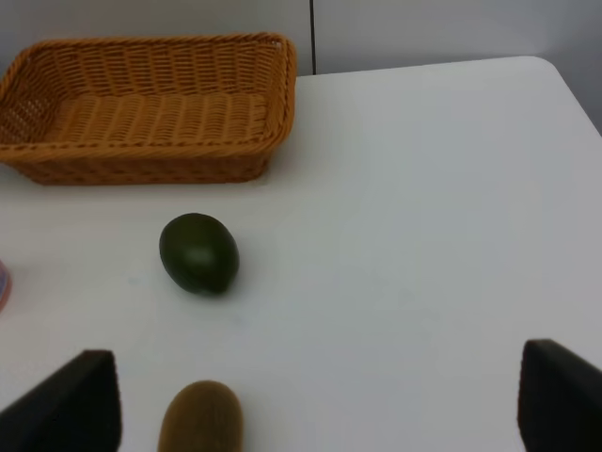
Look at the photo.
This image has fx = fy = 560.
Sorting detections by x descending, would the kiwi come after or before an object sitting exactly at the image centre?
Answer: after
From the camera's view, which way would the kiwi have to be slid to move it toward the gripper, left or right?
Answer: right
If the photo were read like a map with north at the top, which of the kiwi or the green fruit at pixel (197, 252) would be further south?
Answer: the kiwi
